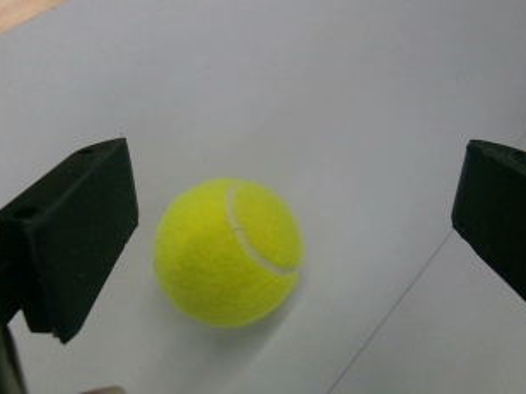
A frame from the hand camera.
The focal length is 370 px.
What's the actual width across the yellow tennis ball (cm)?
About 6.1cm
